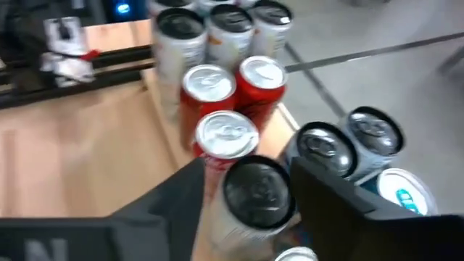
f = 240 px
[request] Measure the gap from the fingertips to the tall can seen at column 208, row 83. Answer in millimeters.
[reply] Looks like 163 millimeters.
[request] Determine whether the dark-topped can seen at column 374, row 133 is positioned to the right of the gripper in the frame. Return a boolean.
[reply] true
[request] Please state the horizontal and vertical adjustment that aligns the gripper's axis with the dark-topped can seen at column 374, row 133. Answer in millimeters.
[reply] Move the gripper 119 millimeters to the right and 22 millimeters down.
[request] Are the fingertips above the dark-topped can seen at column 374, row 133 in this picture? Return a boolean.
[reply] False.
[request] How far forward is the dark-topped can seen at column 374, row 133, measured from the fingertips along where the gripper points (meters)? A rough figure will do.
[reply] Estimated 0.10 meters.
